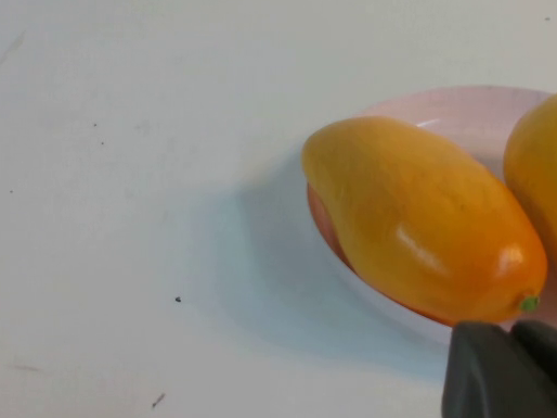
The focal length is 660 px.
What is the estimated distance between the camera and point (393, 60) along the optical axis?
0.435m

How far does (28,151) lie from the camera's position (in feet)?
1.181

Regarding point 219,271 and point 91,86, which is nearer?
point 219,271

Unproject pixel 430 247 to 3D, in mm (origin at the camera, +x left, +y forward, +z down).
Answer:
(-53, 232, 13)

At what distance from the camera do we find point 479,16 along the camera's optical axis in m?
0.481

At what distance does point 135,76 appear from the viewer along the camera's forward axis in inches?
16.55

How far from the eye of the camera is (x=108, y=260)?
29.9cm

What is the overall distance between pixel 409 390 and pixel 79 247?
161 mm

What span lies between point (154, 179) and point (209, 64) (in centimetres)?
12.0

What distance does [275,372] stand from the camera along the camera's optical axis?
0.255m

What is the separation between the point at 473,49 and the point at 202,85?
0.180m

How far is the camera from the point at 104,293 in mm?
284

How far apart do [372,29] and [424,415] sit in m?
0.300

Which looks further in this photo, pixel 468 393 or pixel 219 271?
pixel 219 271

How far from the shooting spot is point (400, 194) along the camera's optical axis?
0.243 m

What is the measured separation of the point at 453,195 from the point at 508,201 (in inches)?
0.89

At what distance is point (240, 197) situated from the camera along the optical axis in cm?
33.3

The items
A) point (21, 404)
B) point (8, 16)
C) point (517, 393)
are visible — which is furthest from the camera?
point (8, 16)

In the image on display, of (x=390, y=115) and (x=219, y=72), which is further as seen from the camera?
(x=219, y=72)

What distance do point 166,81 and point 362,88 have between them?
122mm

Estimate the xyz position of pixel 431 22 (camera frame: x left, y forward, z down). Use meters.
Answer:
(-0.107, 0.475, -0.130)

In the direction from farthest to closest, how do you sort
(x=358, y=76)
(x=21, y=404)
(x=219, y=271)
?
(x=358, y=76) > (x=219, y=271) > (x=21, y=404)

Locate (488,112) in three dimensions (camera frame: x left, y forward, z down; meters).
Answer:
(-0.114, 0.371, -0.053)
